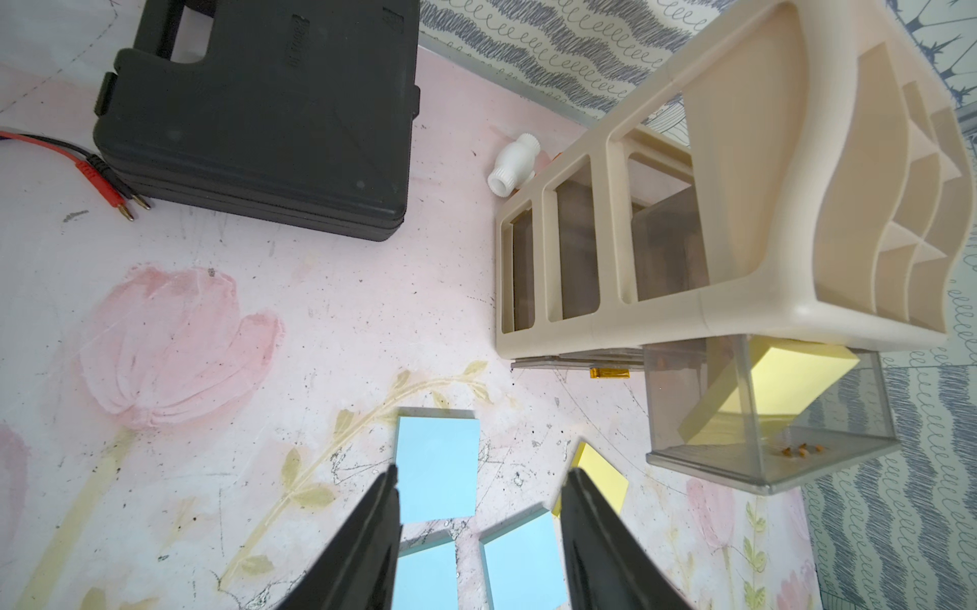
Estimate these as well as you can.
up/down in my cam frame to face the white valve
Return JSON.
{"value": "up"}
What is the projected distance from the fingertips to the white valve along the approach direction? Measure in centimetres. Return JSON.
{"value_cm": 33.3}
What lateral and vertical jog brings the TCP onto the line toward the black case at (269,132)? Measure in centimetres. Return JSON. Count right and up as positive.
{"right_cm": -14.6, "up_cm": 7.6}
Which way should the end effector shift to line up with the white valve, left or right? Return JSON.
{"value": "right"}
